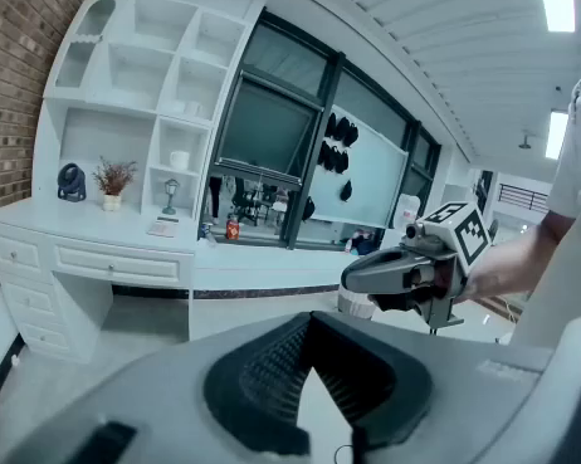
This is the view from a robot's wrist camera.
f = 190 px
Input: Measured from the camera, is point (164, 247) farther than point (408, 243)?
Output: Yes
Input: Measured from the camera, is point (428, 101) farther than point (155, 181)?
Output: Yes
Input: Measured from the camera, is point (304, 152) farther than point (332, 229)?
Output: No
Input: At what distance from the camera does point (323, 293) appear?
Output: 2.09 m
Input: Find the real distance, not the image one, between point (155, 181) and point (164, 247).
Output: 0.59 m
